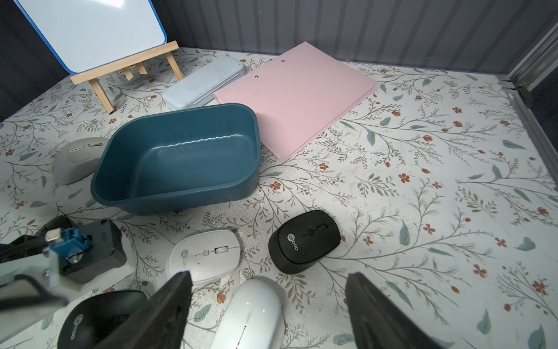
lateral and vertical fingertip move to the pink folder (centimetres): right 7.1 / up 4.1
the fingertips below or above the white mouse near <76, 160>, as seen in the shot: below
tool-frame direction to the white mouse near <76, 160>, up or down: down
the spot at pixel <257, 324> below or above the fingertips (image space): below
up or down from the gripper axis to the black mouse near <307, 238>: down
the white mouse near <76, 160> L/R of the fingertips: left
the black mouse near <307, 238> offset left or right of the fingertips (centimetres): right 4.5
